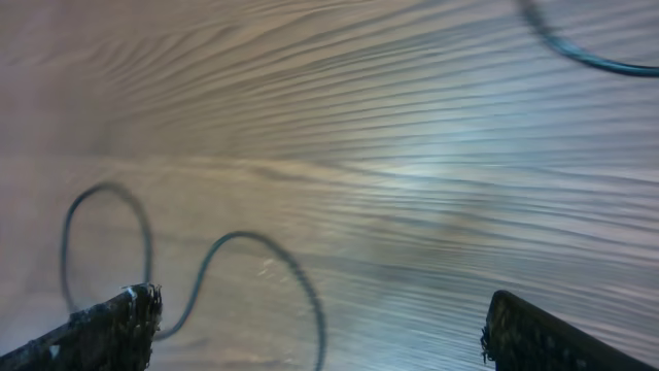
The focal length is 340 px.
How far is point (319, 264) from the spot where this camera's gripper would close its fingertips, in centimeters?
16.7

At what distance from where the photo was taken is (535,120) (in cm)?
20.6

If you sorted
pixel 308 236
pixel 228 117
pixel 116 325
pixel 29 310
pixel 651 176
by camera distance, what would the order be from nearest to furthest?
pixel 116 325 → pixel 651 176 → pixel 308 236 → pixel 228 117 → pixel 29 310

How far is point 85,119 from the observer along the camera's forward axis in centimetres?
36.9

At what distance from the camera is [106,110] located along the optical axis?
356 millimetres

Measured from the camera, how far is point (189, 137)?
1.019 feet

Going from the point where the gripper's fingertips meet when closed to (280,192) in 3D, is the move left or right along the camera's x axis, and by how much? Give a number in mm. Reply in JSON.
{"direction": "left", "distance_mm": 37}

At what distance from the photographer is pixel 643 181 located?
0.19 metres

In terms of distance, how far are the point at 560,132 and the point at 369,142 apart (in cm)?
12.0

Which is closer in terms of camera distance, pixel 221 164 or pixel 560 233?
pixel 560 233

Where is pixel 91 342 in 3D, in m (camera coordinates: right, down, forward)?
(-0.047, 0.032, 0.066)

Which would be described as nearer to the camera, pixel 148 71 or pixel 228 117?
pixel 228 117

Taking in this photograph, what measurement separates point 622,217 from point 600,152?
3.9cm

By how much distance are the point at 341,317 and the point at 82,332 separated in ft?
0.68

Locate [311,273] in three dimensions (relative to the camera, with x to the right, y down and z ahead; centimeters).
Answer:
(-1.2, 7.0, 26.2)

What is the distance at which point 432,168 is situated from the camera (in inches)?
9.01

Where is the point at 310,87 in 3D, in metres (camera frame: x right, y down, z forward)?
(-0.013, -0.077, 0.265)

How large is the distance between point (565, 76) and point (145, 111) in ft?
1.16

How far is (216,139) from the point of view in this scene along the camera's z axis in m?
0.30

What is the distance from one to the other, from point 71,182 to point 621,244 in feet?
1.63

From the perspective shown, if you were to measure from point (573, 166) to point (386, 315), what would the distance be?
0.15 m

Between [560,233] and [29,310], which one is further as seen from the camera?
[29,310]

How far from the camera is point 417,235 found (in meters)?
0.23

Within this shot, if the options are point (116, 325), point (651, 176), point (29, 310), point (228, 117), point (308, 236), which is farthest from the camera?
point (29, 310)

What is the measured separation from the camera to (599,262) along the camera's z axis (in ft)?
0.63

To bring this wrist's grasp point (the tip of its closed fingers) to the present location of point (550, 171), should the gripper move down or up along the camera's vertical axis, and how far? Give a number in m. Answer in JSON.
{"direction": "up", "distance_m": 0.042}

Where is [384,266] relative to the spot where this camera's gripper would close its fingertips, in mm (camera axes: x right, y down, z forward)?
(42, 24, 145)
